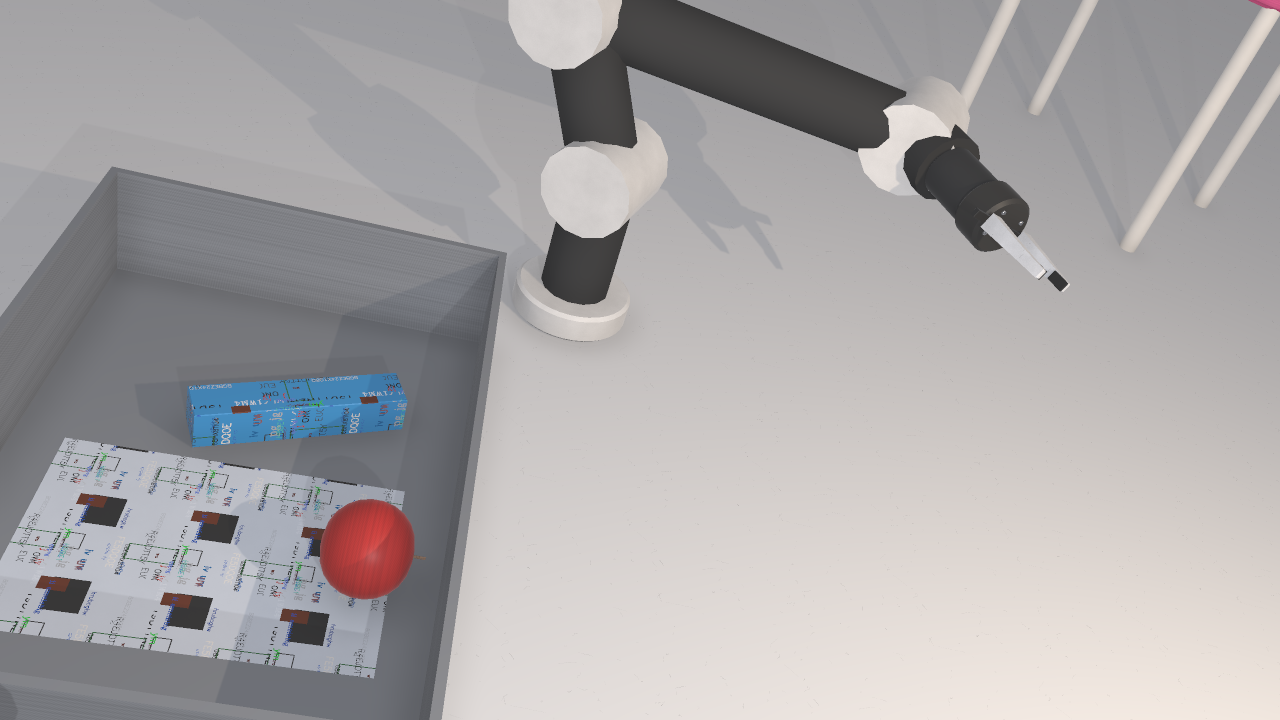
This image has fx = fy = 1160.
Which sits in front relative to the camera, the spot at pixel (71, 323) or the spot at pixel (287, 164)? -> The spot at pixel (71, 323) is nearer.
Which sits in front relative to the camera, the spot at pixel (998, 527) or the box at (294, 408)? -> The box at (294, 408) is nearer.
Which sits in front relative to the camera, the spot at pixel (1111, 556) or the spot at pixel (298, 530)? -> The spot at pixel (298, 530) is nearer.
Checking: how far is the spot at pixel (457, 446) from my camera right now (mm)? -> About 1140mm.
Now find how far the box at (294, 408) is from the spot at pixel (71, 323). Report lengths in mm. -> Best guess: 240mm.
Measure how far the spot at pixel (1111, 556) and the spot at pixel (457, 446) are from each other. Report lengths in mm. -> They're about 732mm apart.
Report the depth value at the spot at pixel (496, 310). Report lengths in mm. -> It's roughly 1135mm from the lens.
